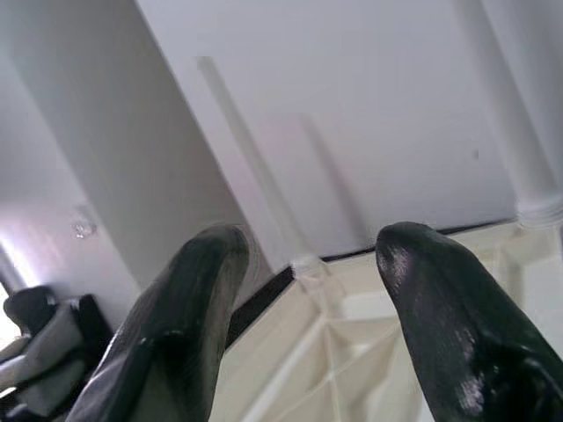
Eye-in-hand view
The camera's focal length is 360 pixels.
Prompt: Looking at this photo, what's the depth of pixel (303, 281)? Tell me briefly.
Response: 54.0 cm or so.

Prompt: pixel (369, 358) further than 40 cm from cam
Response: No

Prompt: How far away does pixel (269, 317) sit from the point where this was shot? Tell me briefly.
Response: Somewhere near 47.6 cm.

Prompt: From where this photo was taken, how far away is pixel (365, 390)? Tell me briefly.
Response: 27.6 cm from the camera.

Prompt: Depth to pixel (331, 389), please. Tell me briefly.
Response: Depth: 29.1 cm.

Prompt: What depth does the camera see pixel (541, 207) at? Tell me briefly.
Response: It's roughly 35.8 cm from the lens.

Prompt: Give the 3D distance separating pixel (541, 207) and pixel (369, 358). Tell me briefly.
Response: That's roughly 23.4 cm.

Prompt: At what distance from the camera does pixel (244, 253) appear? Tell me briefly.
Response: Somewhere near 9.4 cm.

